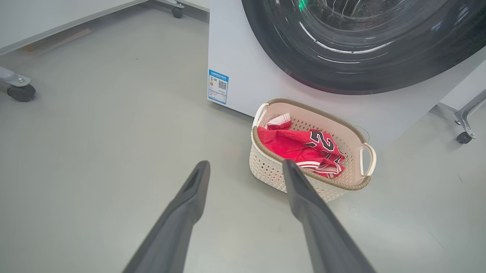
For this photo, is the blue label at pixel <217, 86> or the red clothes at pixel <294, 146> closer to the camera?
The red clothes.
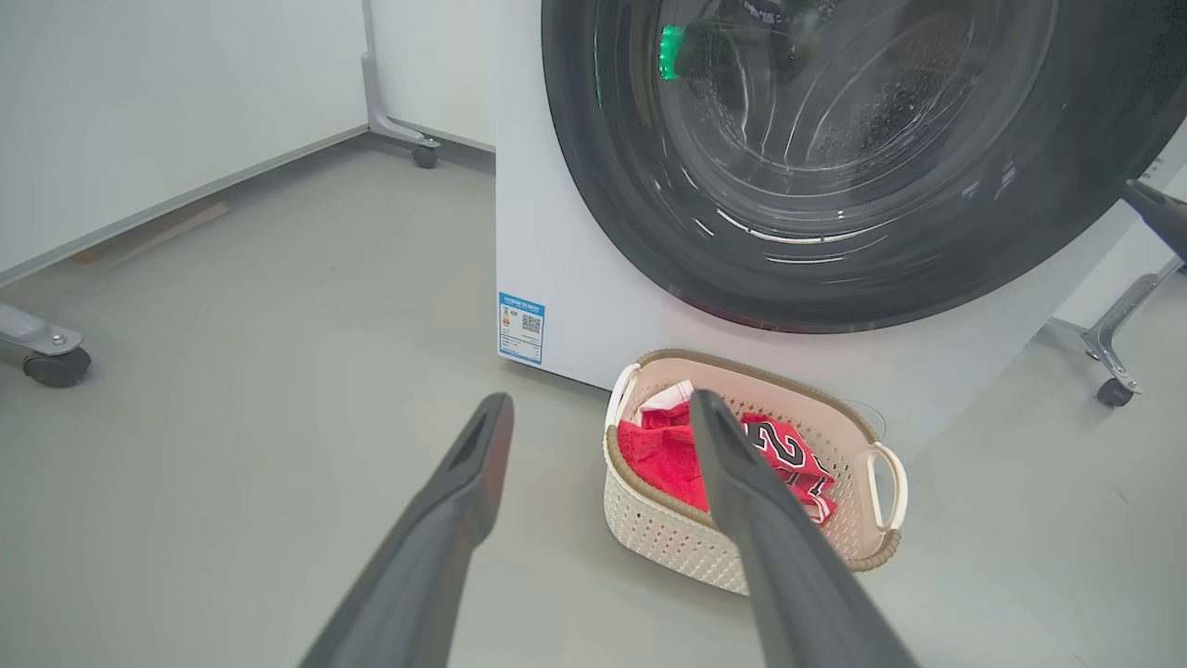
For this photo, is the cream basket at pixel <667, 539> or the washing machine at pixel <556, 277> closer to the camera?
The cream basket.
